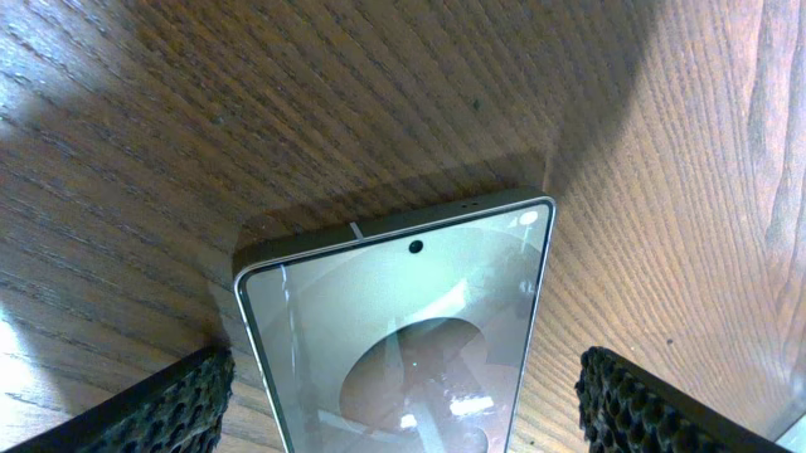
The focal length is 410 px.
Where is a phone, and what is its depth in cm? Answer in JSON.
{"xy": [387, 302], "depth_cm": 9.9}
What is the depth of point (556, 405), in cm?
18.7
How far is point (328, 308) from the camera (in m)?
0.093
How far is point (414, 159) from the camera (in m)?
0.094
